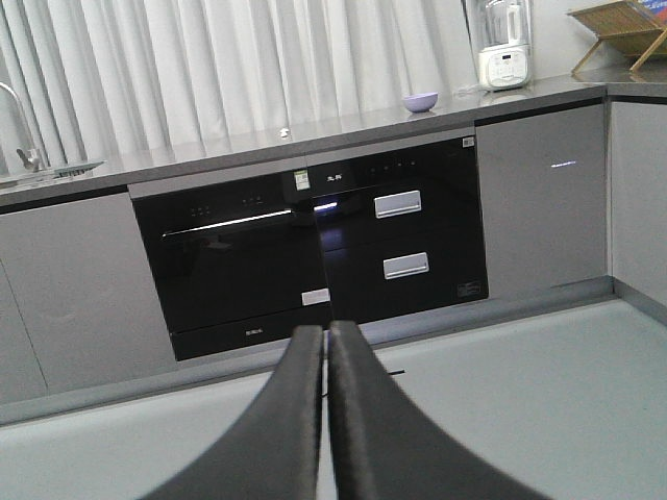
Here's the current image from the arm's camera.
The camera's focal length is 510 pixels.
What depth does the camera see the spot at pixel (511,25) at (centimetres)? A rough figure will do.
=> 205 cm
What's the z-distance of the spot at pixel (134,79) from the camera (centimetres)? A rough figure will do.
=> 219 cm
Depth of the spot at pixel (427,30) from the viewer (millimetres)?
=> 2232 mm
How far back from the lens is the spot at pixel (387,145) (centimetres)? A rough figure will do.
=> 173 cm
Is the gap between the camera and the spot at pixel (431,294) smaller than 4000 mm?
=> Yes
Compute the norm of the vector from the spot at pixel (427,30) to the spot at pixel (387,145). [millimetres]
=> 800 mm
